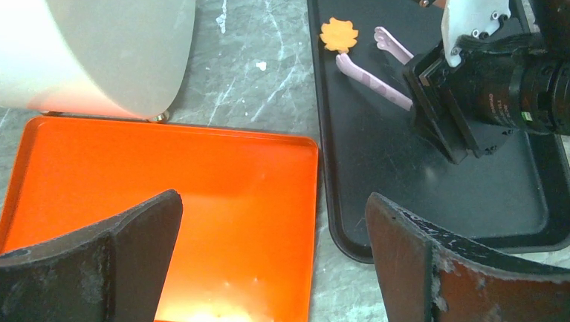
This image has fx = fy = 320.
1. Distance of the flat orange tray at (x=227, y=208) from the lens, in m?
0.333m.
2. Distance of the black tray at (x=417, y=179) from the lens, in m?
0.336m.
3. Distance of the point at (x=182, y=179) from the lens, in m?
0.342m.
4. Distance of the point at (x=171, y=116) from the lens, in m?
0.360m.
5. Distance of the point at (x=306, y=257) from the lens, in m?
0.318m.
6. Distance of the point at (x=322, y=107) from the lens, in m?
0.336m.
